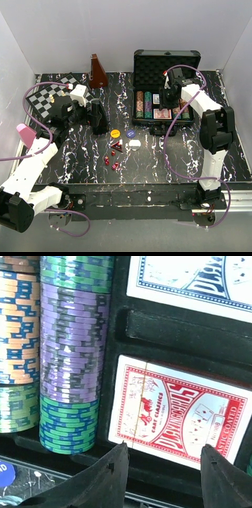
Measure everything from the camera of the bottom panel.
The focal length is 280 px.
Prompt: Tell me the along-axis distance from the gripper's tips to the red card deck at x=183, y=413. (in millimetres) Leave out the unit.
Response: 38

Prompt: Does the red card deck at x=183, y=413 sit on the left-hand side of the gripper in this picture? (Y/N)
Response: N.

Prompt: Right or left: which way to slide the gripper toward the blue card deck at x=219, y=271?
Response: right

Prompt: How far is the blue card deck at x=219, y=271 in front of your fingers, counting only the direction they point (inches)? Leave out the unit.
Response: 2.9

